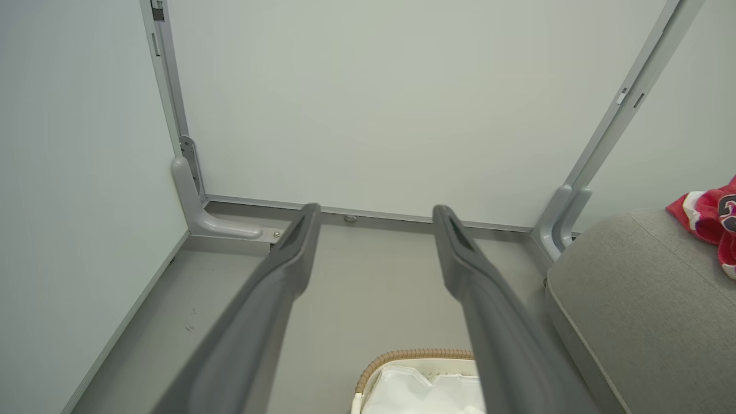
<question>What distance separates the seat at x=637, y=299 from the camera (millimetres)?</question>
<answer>432 mm</answer>
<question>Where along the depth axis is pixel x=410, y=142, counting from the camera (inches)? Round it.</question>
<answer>27 in</answer>
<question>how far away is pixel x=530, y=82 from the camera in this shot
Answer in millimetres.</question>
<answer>614 mm</answer>
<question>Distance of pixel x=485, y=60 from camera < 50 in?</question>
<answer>Yes</answer>
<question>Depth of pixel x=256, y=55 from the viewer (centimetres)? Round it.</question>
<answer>56 cm</answer>
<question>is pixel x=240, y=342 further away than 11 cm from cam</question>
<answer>No</answer>
